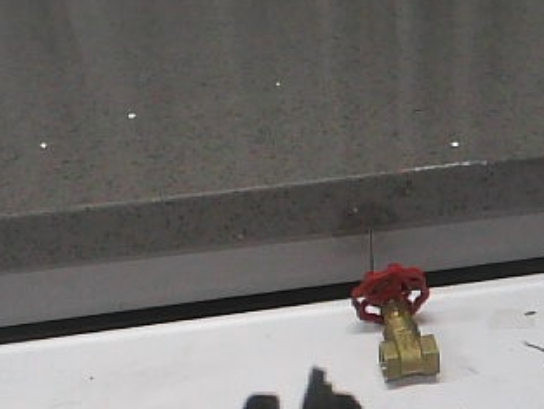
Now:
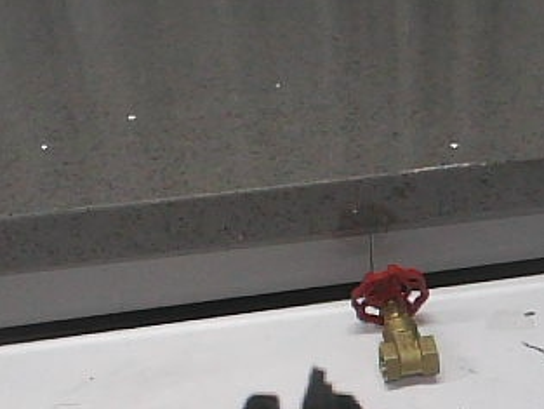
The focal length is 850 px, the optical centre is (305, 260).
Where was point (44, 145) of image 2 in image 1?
[43, 143]
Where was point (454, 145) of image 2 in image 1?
[455, 144]
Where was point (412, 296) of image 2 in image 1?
[413, 296]
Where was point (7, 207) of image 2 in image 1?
[7, 206]
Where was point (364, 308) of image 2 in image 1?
[364, 308]
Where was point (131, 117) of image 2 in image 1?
[131, 115]
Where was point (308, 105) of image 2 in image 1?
[308, 103]
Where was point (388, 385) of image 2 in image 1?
[388, 385]
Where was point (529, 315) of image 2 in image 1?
[529, 315]
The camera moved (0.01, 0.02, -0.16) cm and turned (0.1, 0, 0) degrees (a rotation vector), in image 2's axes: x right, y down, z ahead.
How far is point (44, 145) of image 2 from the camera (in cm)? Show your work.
Match in image 1: (43, 143)
Lens distortion: small
With the camera's turn undone = (43, 143) rotated by (-0.1, 0, 0) degrees = (43, 145)
Parallax in x = 43 − 44 = -1 px, too small to triangulate
Depth by eye ≈ 64.3 cm
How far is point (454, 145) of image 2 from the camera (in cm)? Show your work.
Match in image 1: (455, 144)
Lens distortion: small
With the camera's turn undone = (455, 144) rotated by (-0.1, 0, 0) degrees = (455, 146)
Parallax in x = 455 − 454 = 1 px, too small to triangulate
Depth by eye ≈ 59.4 cm
